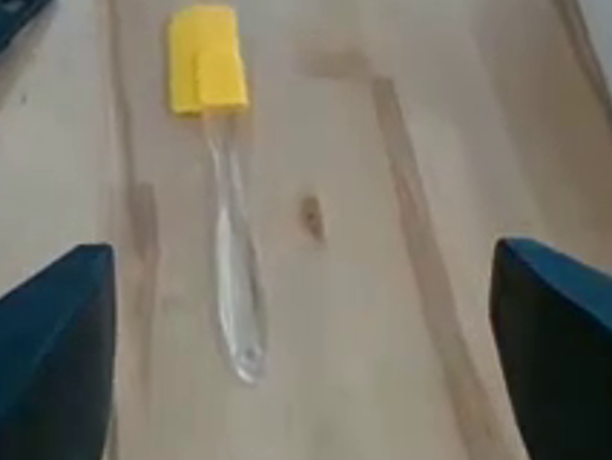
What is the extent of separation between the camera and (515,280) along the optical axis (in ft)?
0.35

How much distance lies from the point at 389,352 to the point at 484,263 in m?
0.06

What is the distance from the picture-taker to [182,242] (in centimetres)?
35.9

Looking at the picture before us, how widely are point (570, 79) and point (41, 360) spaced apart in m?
0.39

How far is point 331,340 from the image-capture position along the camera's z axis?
13.70 inches

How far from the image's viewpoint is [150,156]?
376mm

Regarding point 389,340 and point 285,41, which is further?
point 285,41

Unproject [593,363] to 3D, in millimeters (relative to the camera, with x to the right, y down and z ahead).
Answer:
(26, 12, 88)

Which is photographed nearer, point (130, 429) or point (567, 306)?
point (567, 306)

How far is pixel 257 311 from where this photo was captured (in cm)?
35.0

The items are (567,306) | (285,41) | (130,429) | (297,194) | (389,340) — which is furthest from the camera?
(285,41)

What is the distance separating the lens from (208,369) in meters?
0.34

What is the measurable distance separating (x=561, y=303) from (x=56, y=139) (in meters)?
0.31

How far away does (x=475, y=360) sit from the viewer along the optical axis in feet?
1.16

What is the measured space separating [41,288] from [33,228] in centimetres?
27.4

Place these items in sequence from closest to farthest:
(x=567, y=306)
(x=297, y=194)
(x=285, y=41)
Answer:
(x=567, y=306) → (x=297, y=194) → (x=285, y=41)

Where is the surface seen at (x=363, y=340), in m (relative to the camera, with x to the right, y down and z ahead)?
(0.020, 0.039, 0.350)

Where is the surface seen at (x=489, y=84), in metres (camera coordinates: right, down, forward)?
(0.081, -0.065, 0.419)

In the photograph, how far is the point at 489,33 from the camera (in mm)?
435

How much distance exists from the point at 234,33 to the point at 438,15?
99 mm

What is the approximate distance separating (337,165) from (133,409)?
13.0 centimetres

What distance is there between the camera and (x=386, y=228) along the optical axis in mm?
375
